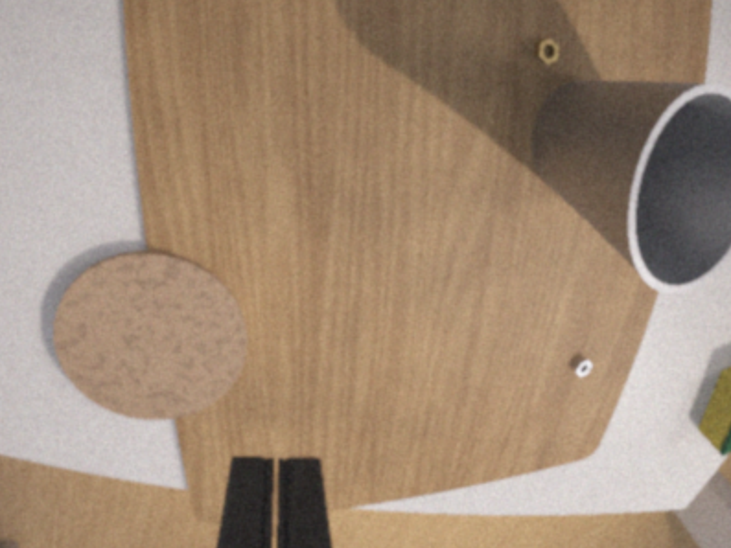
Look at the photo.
Along the camera's viewing axis, the coaster @ (150, 335) is twenty-one centimetres out.
Along the camera's viewing axis, the point at (164, 265) is twenty centimetres out.
Along the camera's viewing axis, the nut @ (551, 50) is twenty-one centimetres out.
Along the camera's viewing axis, the cup @ (678, 177) is twenty-one centimetres out.
Along the camera's viewing axis, the point at (144, 530) is one hundred sixteen centimetres out.
Along the camera's viewing axis, the point at (415, 125) is twenty-one centimetres out.
